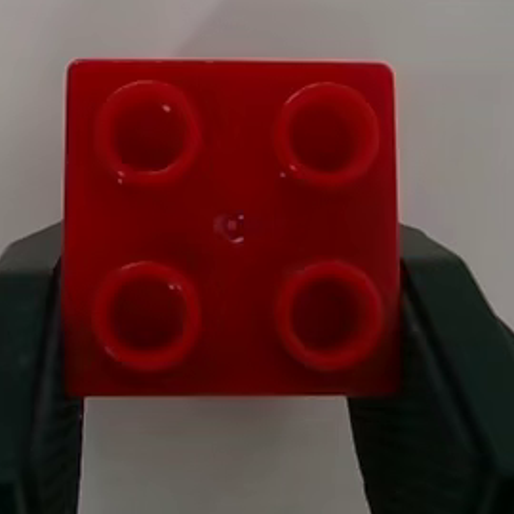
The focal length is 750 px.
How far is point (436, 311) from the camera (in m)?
0.070
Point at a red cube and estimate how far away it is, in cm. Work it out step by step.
Position in the image: (231, 263)
Opposite edges: (230, 61), (230, 393)
Size in pixels = 393 - 61 = 332 px
Actual size: about 3.2 cm
Depth = focal length * actual size / size in pixels = 750 * 3.2 / 332 = 7.2 cm
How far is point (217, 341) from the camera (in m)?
0.071
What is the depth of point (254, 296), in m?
0.071
